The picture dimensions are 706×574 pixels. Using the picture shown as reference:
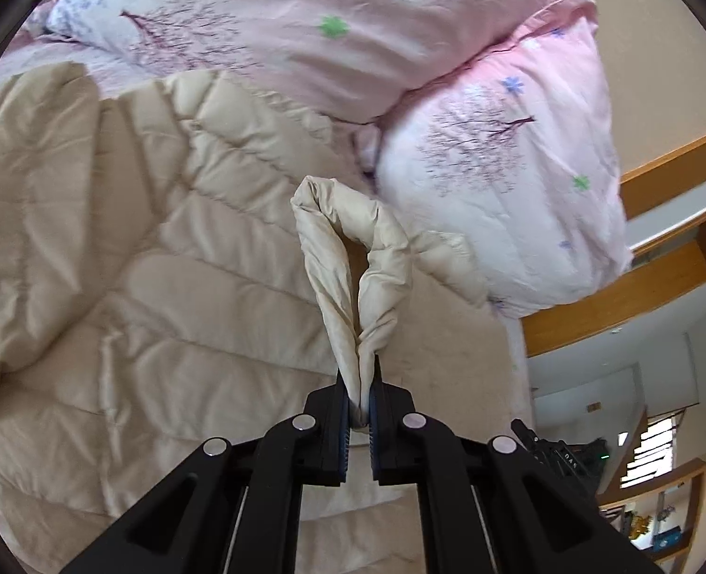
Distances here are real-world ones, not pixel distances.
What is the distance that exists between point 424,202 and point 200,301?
275mm

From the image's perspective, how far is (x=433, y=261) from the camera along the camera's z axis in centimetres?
31.6

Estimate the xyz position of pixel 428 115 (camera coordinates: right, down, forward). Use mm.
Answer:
(79, -183, 261)

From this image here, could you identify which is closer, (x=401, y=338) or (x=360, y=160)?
(x=401, y=338)

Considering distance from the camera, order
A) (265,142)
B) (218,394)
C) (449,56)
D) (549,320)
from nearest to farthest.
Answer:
(218,394)
(265,142)
(449,56)
(549,320)

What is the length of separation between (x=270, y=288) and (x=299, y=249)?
3.6 cm

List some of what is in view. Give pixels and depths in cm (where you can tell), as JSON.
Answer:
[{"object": "large beige quilted coat", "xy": [174, 269], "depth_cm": 12.5}, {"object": "pink floral duvet", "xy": [493, 183], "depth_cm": 28.8}, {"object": "shelf", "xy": [656, 516]}]

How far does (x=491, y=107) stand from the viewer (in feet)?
0.76

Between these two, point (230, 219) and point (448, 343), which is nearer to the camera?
point (230, 219)

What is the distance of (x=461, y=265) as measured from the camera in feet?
1.11

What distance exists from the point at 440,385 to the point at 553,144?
0.28m

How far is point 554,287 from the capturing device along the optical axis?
0.40 metres

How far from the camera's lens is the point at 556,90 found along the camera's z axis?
0.18 metres

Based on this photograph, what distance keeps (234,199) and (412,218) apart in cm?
22.9

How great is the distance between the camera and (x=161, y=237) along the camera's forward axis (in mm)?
125

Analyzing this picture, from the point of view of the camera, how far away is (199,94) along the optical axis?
13.5cm

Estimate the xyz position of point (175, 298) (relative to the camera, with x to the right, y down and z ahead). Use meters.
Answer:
(-0.086, 0.005, 0.121)

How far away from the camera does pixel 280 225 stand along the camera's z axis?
0.586ft
